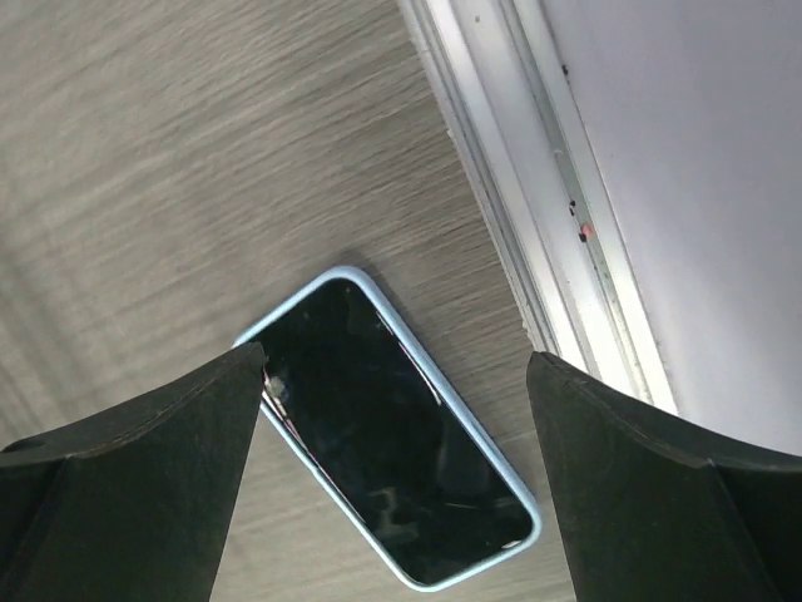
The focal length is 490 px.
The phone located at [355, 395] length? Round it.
15 cm
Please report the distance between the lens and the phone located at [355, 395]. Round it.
22 cm
